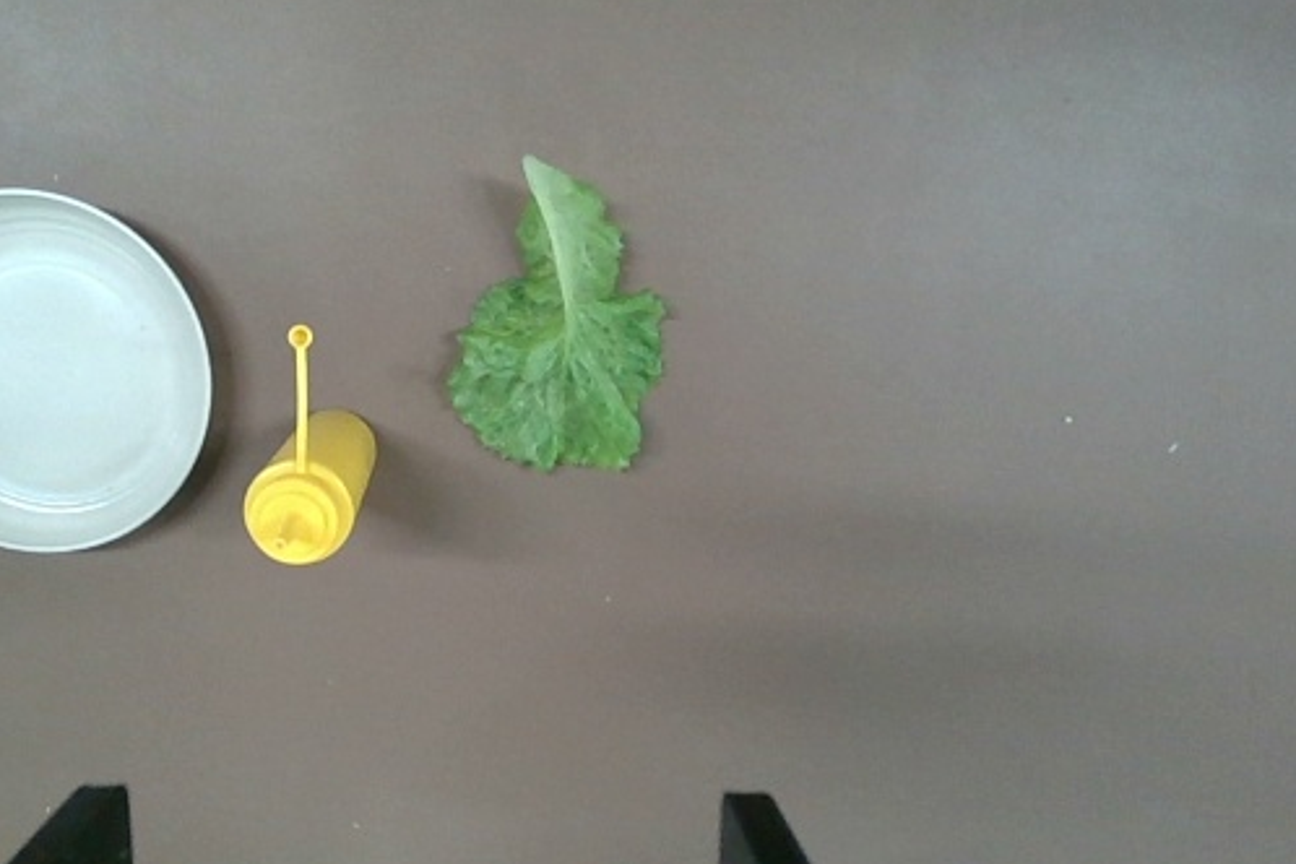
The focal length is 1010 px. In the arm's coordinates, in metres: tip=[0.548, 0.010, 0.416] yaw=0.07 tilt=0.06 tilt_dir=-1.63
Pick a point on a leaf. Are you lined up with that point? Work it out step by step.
Leaf: at (555, 373)
Where the gripper would land: (479, 430)
Gap right in the picture ≈ 0.042 m
Gap up in the picture ≈ 0.033 m
Picture right, in the arm's axes = (cos(yaw), sin(yaw)) = (cos(0.07), sin(0.07)) = (0.998, 0.070)
Picture up, in the arm's axes = (-sin(yaw), cos(yaw)) = (-0.070, 0.998)
Move = gap right × picture right + gap up × picture up = 0.042 × (0.998, 0.070) + 0.033 × (-0.070, 0.998) = (0.040, 0.036) m
New position = tip + move = (0.548, 0.010) + (0.040, 0.036) = (0.588, 0.046) m
Distance to move = √(0.040² + 0.036²) = 0.054 m
Lined up (within 0.02 m)? 0.054 ≥ 0.02, so no
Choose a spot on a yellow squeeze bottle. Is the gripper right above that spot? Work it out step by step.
Yellow squeeze bottle: at (305, 495)
Where the gripper would land: (479, 430)
Gap right in the picture ≈ -0.072 m
Gap up in the picture ≈ -0.005 m
Picture right, in the arm's axes = (cos(yaw), sin(yaw)) = (cos(0.07), sin(0.07)) = (0.998, 0.070)
Picture up, in the arm's axes = (-sin(yaw), cos(yaw)) = (-0.070, 0.998)
Move = gap right × picture right + gap up × picture up = -0.072 × (0.998, 0.070) + (-0.005) × (-0.070, 0.998) = (-0.072, -0.010) m
New position = tip + move = (0.548, 0.010) + (-0.072, -0.010) = (0.476, 0.000) m
Distance to move = √((-0.072)² + (-0.010)²) = 0.073 m
Lined up (within 0.02 m)? 0.073 ≥ 0.02, so no
